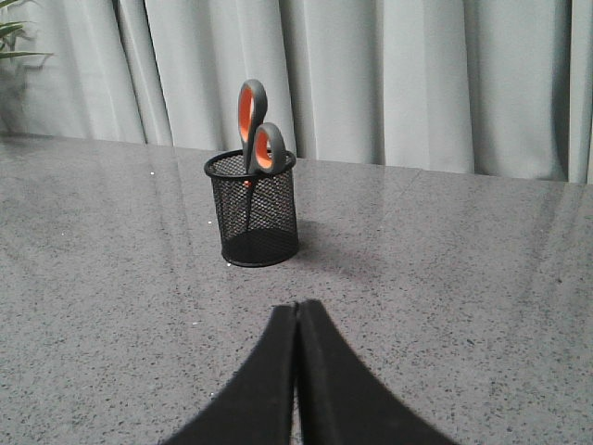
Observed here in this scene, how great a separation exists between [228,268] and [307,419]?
0.369 meters

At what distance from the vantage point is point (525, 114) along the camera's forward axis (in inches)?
23.90

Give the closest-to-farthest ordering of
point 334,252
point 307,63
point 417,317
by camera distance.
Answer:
1. point 417,317
2. point 334,252
3. point 307,63

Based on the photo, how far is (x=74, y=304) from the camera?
0.407 m

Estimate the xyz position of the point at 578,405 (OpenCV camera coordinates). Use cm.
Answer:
(16.5, 11.4, 27.1)

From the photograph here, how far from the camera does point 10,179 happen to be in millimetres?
761

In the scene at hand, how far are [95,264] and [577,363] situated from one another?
16.98 inches

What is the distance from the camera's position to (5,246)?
0.526 meters

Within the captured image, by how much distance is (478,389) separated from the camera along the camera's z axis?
287 millimetres

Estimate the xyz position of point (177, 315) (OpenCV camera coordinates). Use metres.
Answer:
(-0.102, 0.086, 0.381)

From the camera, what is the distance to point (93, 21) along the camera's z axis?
843mm

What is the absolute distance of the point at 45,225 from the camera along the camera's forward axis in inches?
22.53

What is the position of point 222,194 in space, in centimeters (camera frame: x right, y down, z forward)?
(-7.1, -1.7, 41.7)

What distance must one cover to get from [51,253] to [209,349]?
0.267 m

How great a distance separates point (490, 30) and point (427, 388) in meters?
0.487

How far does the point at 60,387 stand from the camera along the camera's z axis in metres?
0.314

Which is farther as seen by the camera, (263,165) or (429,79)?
(429,79)

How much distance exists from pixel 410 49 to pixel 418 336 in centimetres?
41.6

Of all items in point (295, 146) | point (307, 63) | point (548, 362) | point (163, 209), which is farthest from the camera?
point (295, 146)

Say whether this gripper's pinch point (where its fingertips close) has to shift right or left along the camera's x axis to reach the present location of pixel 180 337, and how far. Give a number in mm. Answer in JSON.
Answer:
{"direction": "left", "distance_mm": 94}

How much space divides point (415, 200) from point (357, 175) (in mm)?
122

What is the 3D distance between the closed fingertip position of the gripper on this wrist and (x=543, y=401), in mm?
230

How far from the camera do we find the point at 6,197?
2.235 feet

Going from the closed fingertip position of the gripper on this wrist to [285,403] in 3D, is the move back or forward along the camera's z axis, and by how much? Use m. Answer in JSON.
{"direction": "back", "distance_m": 0.047}

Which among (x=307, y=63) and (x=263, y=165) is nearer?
(x=263, y=165)

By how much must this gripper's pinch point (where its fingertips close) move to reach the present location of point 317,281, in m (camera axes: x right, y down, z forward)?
(0.015, 0.031, 0.296)

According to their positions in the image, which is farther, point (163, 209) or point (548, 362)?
point (163, 209)
